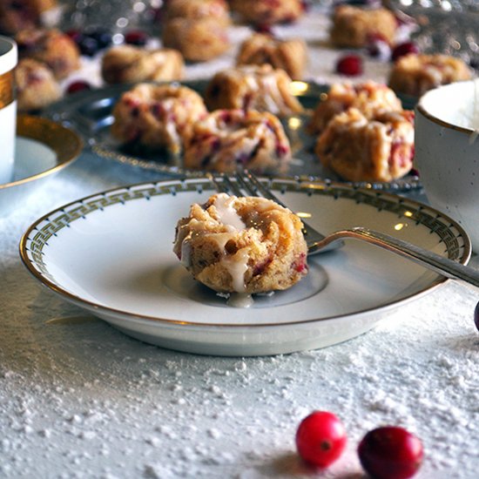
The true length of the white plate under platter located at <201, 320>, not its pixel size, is 15 centimeters.
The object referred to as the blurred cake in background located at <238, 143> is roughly 5 centimeters long.
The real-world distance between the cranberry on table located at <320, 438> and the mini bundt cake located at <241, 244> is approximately 9 centimeters.
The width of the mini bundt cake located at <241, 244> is 4 centimeters.
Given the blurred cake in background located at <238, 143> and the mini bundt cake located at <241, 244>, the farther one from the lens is the blurred cake in background.
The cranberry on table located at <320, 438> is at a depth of 36 centimeters.
